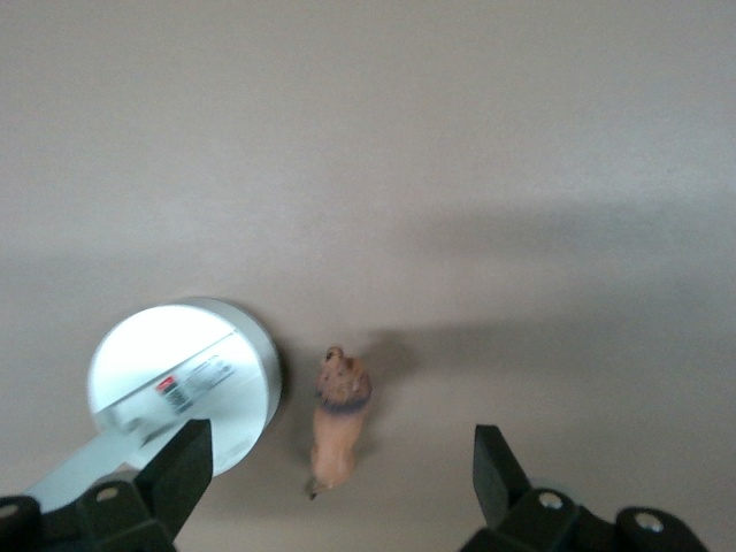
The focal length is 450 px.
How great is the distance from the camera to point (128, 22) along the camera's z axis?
11.41 inches

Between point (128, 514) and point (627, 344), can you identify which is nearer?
point (128, 514)

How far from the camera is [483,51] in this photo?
0.932ft

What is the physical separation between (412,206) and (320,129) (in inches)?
3.12

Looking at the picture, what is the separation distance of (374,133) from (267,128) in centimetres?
7.1

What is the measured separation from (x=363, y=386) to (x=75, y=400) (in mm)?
225

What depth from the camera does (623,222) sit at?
0.964ft

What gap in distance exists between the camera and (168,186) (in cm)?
30.2

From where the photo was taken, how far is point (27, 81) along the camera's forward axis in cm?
29.7

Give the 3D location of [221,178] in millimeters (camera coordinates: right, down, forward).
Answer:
(-101, -69, 300)

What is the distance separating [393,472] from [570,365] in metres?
0.146

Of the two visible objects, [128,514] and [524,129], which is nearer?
[128,514]

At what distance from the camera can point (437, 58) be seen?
28.6cm

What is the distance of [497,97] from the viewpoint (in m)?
0.287

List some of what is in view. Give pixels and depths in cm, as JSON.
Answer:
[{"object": "white round disc", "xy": [190, 374], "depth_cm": 29.1}, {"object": "lion statue", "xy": [342, 415], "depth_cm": 25.0}]

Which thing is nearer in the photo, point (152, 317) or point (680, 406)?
point (152, 317)

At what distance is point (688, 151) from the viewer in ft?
0.941

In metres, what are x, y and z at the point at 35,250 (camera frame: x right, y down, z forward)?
(-0.237, -0.022, 0.311)
